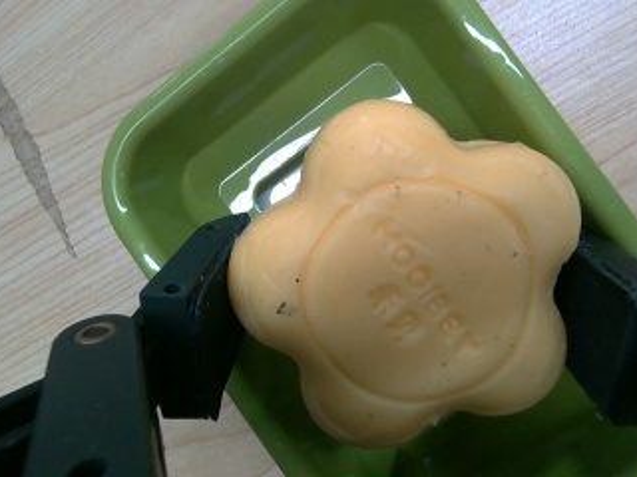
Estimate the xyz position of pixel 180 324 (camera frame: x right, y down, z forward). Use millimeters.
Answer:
(-21, 13, 68)

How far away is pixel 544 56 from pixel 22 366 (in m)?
0.19

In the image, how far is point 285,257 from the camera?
6.5 centimetres

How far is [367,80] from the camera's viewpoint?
0.11 metres

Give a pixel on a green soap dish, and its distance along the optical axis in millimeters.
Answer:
(223, 120), 112 millimeters

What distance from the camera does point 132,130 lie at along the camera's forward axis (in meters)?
0.10

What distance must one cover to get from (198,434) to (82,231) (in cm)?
7.6

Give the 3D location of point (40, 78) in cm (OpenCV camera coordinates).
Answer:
(-9.1, -5.3, 14.8)

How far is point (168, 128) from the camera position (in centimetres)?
10.4

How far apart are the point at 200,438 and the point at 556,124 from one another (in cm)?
13.5

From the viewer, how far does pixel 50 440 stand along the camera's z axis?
0.05 metres

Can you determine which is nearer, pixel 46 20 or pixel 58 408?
pixel 58 408

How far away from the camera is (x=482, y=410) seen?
67 millimetres

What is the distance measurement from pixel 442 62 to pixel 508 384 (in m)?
0.07

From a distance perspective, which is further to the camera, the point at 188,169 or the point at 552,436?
the point at 188,169

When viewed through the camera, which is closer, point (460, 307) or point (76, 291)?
point (460, 307)

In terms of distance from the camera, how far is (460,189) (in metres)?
0.06

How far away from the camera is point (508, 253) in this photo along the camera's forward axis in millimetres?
60

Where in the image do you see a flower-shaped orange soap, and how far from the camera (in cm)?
(407,273), 6.2 cm
